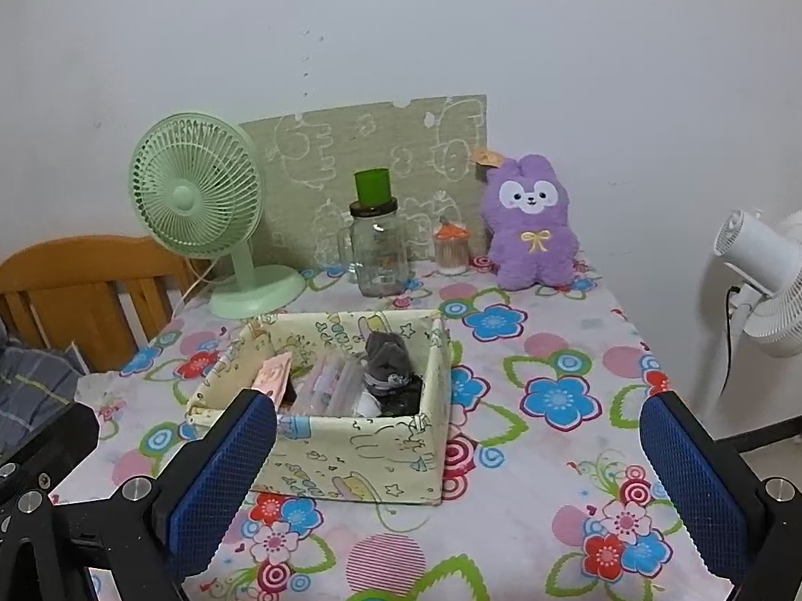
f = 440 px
Filling the blank in 'the purple bunny is to the ___ of the jar', which word makes it true, left or right?
Answer: right
Is the purple bunny neither right of the centre nor in the exact middle of the photo?
Answer: no
